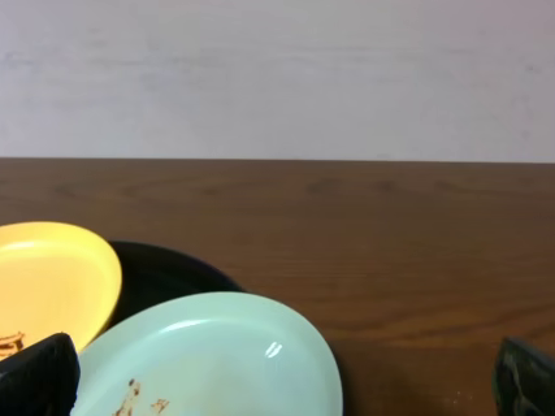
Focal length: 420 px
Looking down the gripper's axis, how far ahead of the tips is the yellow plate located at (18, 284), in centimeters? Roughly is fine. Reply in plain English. Looking down the gripper's axis, the fingertips are behind the yellow plate located at (18, 284) by 21 cm.
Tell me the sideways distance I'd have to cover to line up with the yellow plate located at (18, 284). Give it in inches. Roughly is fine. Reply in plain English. The lateral move that lines the hand up with the yellow plate located at (18, 284) is 8 in left.
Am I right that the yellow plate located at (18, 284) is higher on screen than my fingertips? Yes.
